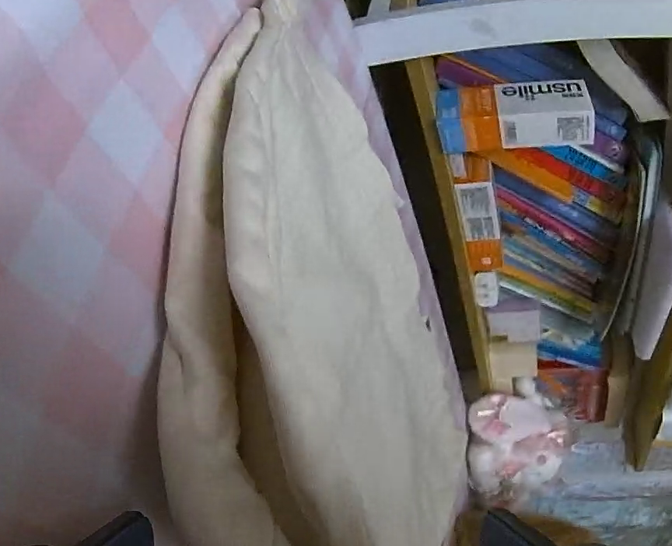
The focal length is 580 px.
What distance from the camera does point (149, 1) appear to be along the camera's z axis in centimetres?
17.8

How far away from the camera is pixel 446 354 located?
2.353 feet

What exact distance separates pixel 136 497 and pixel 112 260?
2.84 inches

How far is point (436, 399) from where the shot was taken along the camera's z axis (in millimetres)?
550

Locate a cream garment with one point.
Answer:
[309, 324]

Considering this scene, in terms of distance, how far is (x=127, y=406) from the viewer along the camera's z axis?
6.37 inches

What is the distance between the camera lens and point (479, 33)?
0.431 metres

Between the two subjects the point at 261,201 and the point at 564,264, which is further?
the point at 564,264

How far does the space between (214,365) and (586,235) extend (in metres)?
0.623

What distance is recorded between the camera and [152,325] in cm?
17.9

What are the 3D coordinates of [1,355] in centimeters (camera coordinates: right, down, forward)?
(-7.9, 1.7, 12.0)

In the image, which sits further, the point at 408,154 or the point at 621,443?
the point at 621,443

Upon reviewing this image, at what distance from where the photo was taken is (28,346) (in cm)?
12.8

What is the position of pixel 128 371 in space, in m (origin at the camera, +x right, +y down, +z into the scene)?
(-0.062, 0.028, 0.164)

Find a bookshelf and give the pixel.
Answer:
(565, 215)

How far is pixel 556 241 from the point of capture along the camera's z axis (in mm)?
702

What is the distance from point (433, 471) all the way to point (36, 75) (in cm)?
49.8

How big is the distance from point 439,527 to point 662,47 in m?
0.568

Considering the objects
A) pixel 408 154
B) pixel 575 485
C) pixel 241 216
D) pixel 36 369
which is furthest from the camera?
pixel 575 485
